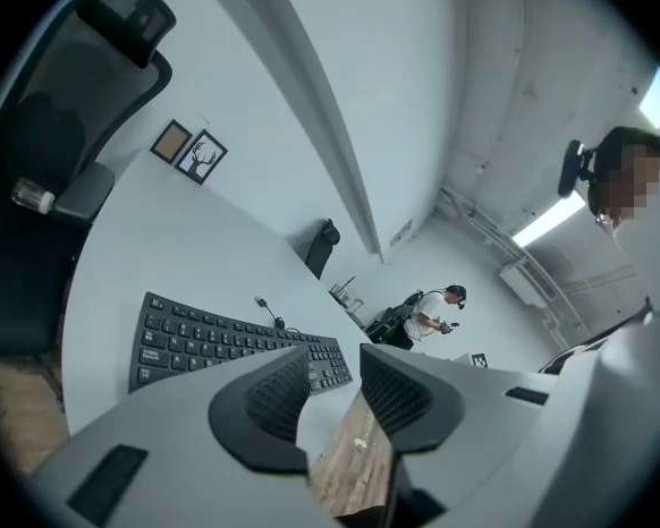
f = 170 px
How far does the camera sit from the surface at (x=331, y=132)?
From the lens, the surface at (x=331, y=132) is about 0.84 m away.
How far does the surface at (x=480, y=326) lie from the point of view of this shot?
The distance from the camera to the surface at (x=480, y=326) is 2.20 m.
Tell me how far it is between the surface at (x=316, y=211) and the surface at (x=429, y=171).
As the crow flies, the surface at (x=316, y=211) to the surface at (x=429, y=171) is 1.46 m.
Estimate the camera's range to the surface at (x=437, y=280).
From where the picture was taken, the surface at (x=437, y=280) is about 2.68 m away.
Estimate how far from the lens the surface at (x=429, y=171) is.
The surface at (x=429, y=171) is at a depth of 1.66 m.
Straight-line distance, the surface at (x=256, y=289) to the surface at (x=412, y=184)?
From the surface at (x=256, y=289) to the surface at (x=412, y=184) it is 1.84 m.
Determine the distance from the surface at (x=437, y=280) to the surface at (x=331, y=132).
Taking depth into account, the surface at (x=437, y=280) and the surface at (x=331, y=132) are 2.82 m apart.
